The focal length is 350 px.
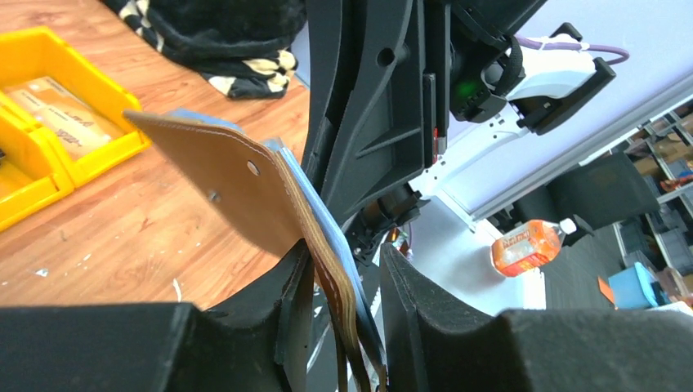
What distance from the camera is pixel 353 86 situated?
0.17 metres

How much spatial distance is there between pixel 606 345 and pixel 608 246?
16.941 feet

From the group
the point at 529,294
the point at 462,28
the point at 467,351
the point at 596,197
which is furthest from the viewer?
the point at 596,197

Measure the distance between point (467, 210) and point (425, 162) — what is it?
0.81 meters

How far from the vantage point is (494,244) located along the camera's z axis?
91.1 centimetres

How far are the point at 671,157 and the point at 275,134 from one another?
580.5 centimetres

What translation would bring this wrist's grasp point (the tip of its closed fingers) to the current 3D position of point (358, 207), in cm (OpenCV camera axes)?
(0.3, -1.5, 1.1)

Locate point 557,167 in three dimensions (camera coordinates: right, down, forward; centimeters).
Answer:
(46.9, -7.5, 80.2)

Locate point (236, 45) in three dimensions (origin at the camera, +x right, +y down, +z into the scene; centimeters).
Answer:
(-21.7, -28.9, 65.5)

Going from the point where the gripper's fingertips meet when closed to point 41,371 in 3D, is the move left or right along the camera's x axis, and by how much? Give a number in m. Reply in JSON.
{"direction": "left", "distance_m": 0.026}

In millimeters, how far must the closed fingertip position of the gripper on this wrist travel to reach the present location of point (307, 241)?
37

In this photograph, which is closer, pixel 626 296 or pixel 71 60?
pixel 71 60

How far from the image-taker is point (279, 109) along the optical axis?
742 mm

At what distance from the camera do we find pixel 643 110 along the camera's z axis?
2.229 ft

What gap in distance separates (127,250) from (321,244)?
0.42m

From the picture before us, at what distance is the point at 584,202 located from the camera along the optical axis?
2.39 metres

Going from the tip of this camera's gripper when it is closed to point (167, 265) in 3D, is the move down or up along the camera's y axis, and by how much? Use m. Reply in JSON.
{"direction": "down", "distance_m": 0.066}

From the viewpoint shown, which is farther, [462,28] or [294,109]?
[294,109]

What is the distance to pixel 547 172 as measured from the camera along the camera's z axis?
0.82 meters

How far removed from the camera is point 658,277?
360.9cm

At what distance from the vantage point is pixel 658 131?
5083 mm

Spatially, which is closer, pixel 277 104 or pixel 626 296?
pixel 277 104

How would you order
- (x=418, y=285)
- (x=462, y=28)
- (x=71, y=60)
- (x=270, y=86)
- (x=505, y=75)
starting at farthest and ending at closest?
(x=270, y=86) > (x=71, y=60) > (x=505, y=75) > (x=462, y=28) > (x=418, y=285)

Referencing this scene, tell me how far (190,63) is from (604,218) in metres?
2.47

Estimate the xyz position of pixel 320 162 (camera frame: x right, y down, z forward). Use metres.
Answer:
(-0.014, -0.016, 0.153)

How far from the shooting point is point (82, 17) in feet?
1.88
